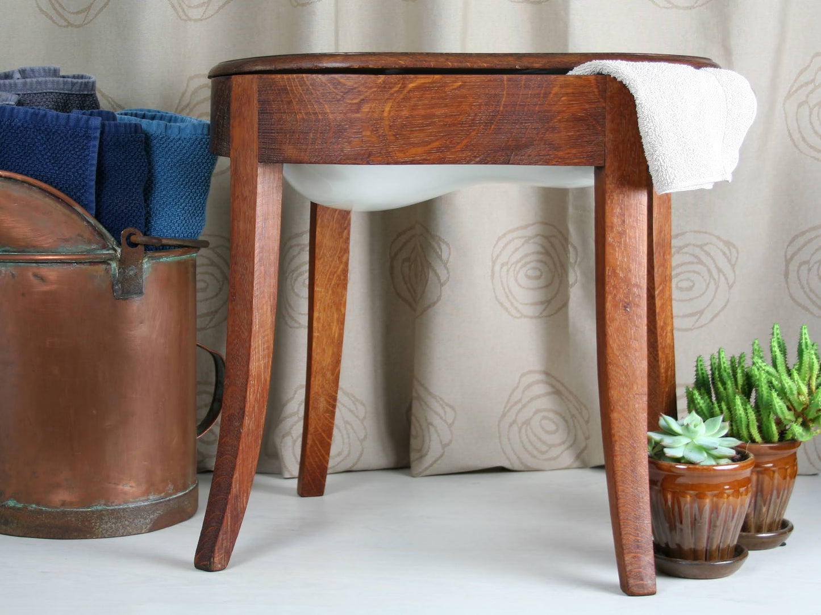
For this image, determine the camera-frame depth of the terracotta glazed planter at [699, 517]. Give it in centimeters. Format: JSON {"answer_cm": 116.6}
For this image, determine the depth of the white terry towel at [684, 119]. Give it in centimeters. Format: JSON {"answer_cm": 108.8}
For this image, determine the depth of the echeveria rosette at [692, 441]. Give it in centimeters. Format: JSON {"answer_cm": 118.2}
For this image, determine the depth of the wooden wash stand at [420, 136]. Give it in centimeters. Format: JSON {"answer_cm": 111.8}
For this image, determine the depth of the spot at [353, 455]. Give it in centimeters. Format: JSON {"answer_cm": 152.6}
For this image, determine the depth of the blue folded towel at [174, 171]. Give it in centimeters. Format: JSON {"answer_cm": 130.4}
